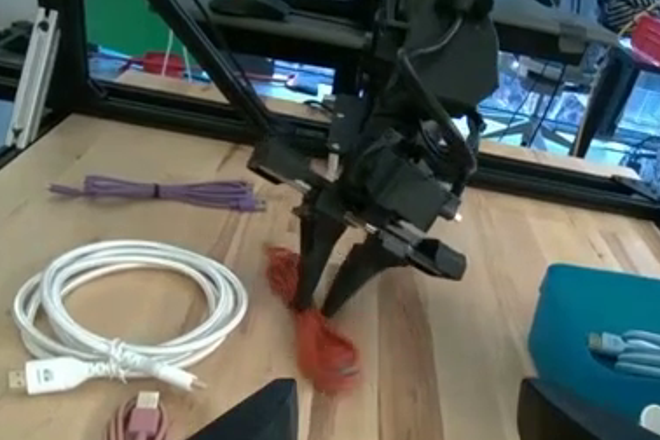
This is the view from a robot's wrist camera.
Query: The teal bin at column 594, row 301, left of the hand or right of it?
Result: Right
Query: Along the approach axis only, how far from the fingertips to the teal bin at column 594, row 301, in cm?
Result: 33 centimetres
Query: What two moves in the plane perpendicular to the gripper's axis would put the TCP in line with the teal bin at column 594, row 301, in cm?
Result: Right: 17 centimetres, down: 10 centimetres
